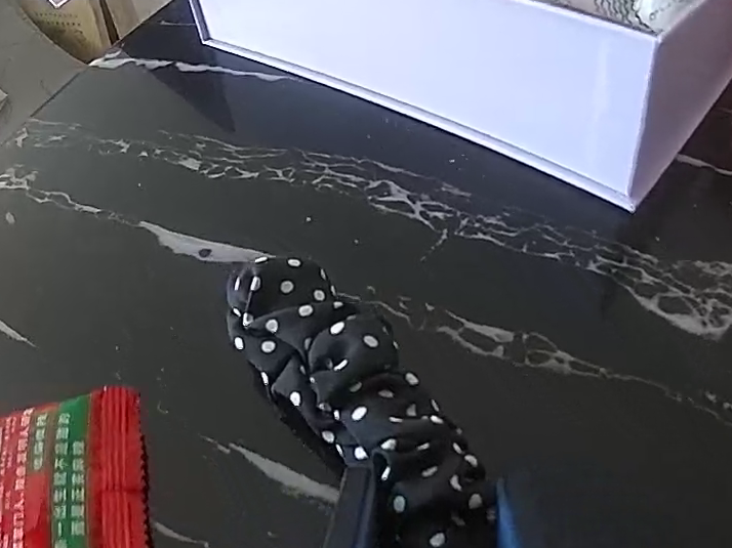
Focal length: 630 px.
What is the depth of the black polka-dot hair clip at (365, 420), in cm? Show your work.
Actual size ~ 2.5 cm
Endpoints: (329, 447), (420, 381)
Apparent size = sqrt((420 - 329)**2 + (447 - 381)**2) = 112 px
Depth = focal length * actual size / apparent size = 630 * 2.5 / 112 = 14.1 cm
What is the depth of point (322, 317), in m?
0.144
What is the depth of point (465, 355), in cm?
16.4
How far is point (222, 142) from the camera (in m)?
0.227
